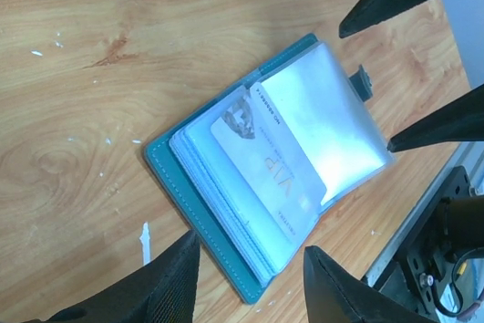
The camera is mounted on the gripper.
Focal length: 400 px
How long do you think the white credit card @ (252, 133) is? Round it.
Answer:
About 9 cm.
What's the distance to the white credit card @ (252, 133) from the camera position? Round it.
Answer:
About 22 cm.
